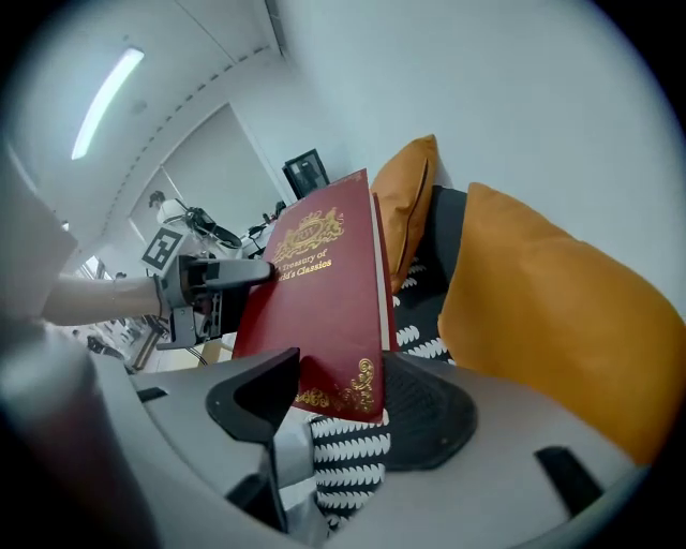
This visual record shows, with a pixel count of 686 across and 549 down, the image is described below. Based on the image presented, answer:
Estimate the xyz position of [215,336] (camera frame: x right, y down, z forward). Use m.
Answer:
(-0.179, 0.088, 0.184)

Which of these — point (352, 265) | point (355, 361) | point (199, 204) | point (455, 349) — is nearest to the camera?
point (355, 361)

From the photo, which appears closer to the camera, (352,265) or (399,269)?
(352,265)

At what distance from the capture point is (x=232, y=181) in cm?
208.2

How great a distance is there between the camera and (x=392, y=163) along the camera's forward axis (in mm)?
501

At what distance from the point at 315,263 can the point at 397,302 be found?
0.470 meters

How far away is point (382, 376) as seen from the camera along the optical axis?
83 millimetres

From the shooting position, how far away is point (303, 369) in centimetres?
10.1

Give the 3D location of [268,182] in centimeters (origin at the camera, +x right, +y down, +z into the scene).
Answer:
(-117.5, -141.4, 221.3)

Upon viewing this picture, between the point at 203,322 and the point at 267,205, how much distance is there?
2.774 meters

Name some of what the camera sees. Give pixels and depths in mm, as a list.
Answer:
- book (321, 280): 122 mm

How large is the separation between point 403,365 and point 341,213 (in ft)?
0.402

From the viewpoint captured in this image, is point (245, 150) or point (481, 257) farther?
point (245, 150)

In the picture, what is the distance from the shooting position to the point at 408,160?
435 mm

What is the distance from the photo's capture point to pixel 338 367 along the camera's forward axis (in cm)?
9.5

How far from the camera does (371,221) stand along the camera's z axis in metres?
0.126

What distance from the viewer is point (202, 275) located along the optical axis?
16.4 cm
